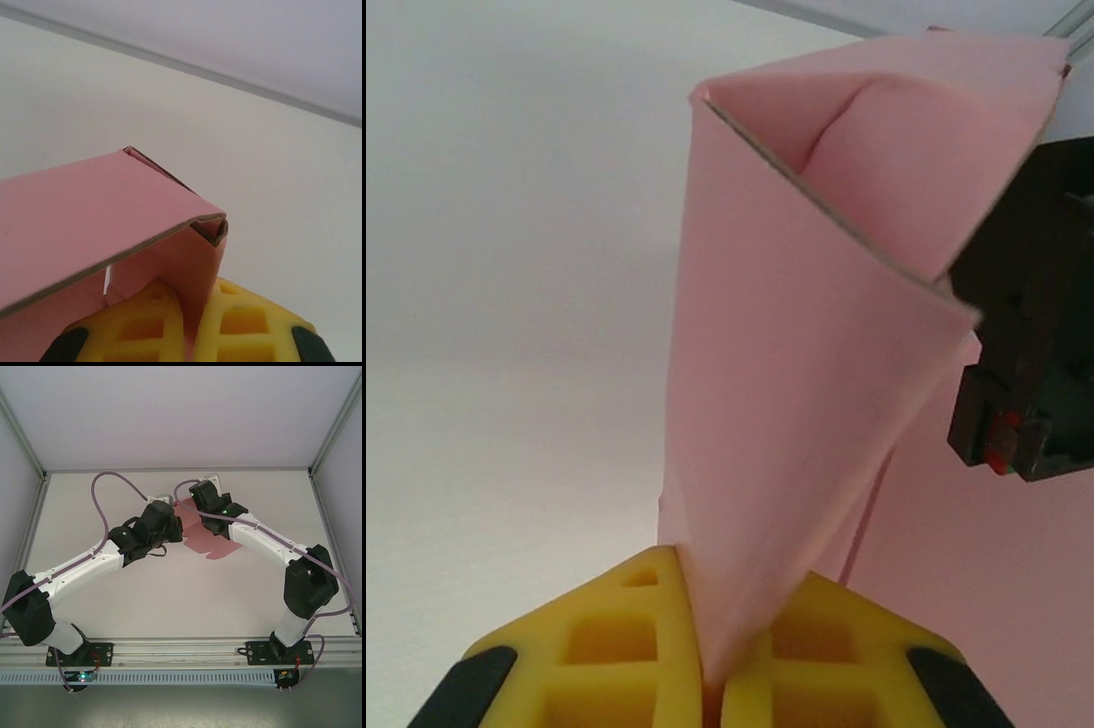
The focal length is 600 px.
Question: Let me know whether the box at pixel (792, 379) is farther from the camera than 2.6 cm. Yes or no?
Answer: yes

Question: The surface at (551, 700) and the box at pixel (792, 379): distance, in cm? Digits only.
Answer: 3.9

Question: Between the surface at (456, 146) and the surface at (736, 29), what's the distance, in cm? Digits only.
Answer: 25.7

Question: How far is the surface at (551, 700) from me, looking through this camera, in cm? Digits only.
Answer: 5.7

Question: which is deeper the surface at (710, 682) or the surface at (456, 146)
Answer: surface at (456, 146)

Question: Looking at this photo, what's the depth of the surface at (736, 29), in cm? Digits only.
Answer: 46.7

